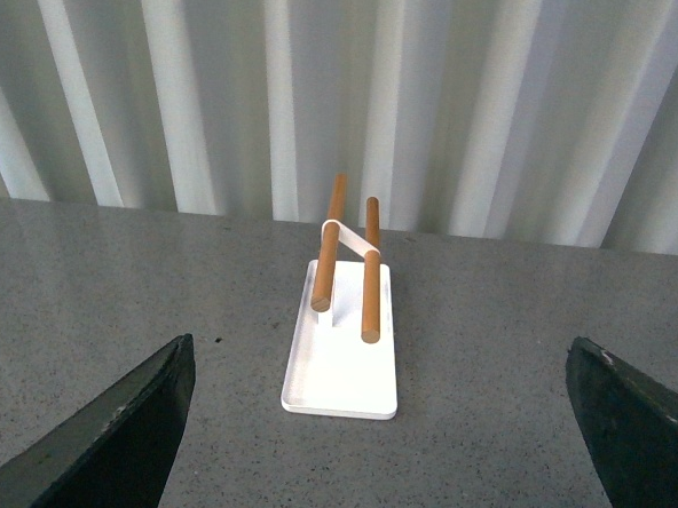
Is point (334, 439) in excess of 0.5 m from the lens? True or false?
=> false
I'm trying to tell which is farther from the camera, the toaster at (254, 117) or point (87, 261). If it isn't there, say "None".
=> None
Find the desktop and give the pixel. If it isn't there, say "None".
=> (485, 356)
